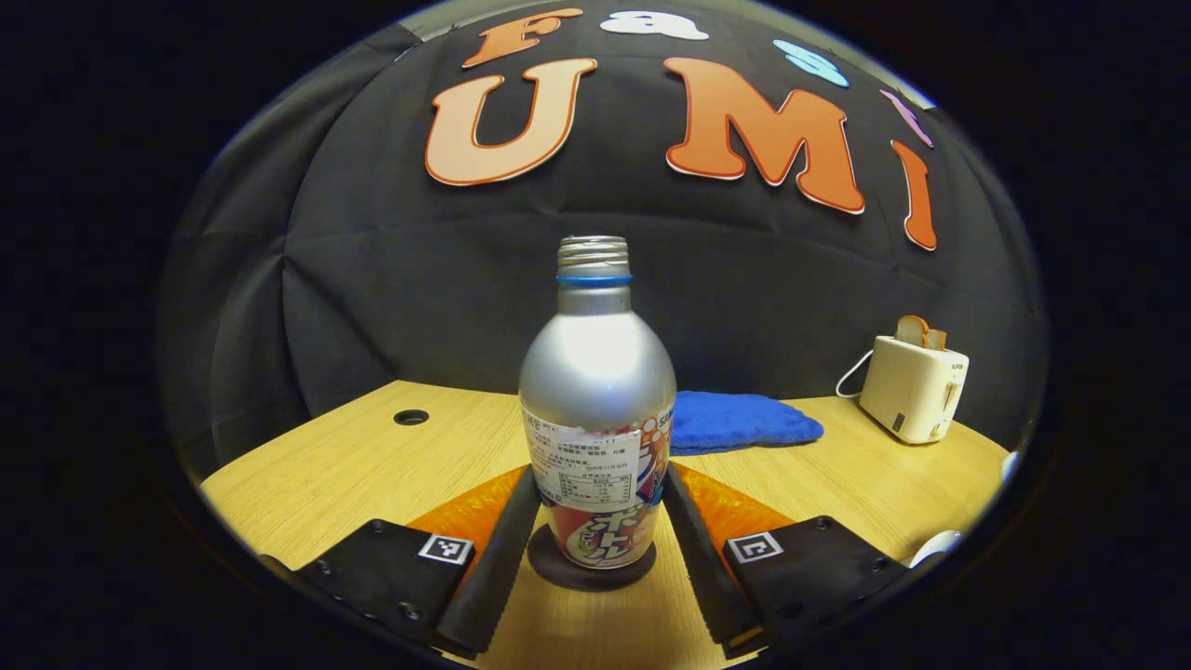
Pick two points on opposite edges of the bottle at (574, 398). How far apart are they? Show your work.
True span ≈ 5.5 cm
Endpoints: (520, 392), (672, 410)
Span in the image = √((672 − 520)² + (410 − 392)²) = 153 px
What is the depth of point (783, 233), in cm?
34.9
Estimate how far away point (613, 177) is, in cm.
34.2
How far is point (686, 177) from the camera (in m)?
0.334
